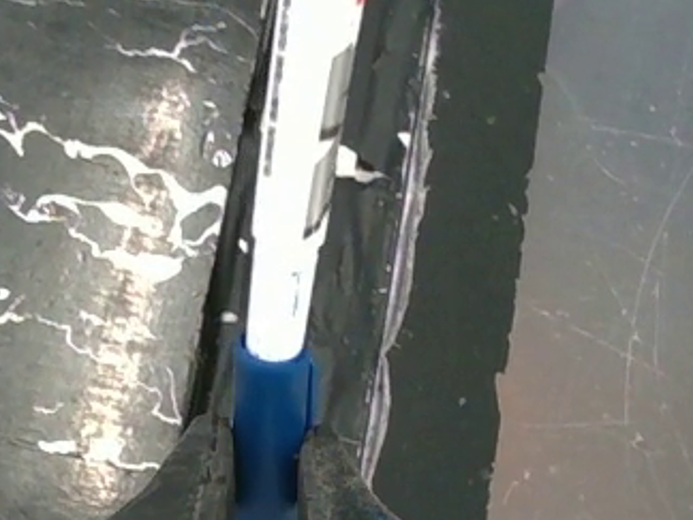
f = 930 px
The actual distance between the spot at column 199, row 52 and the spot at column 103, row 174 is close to 0.06 m.
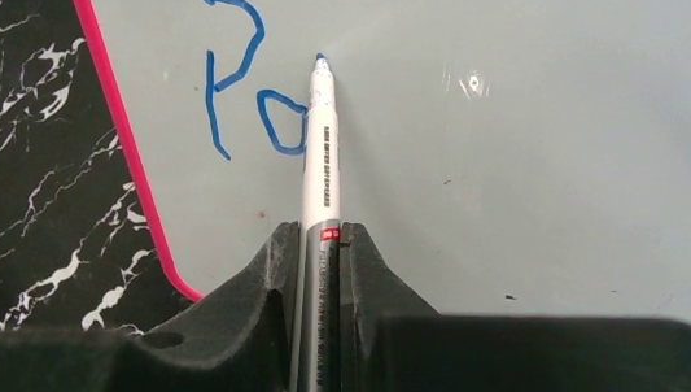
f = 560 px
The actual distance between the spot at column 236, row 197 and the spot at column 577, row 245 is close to 0.14 m.
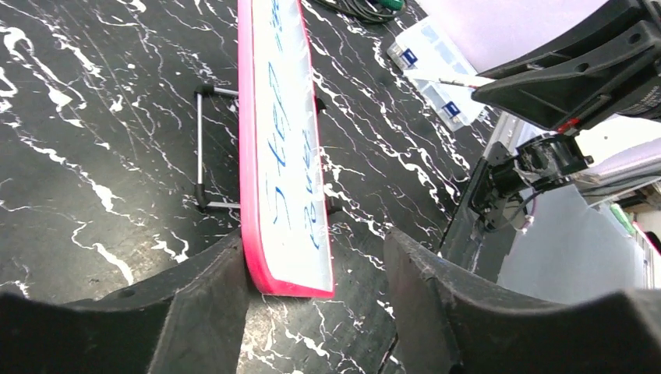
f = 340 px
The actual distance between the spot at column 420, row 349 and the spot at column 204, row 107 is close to 0.38 m.
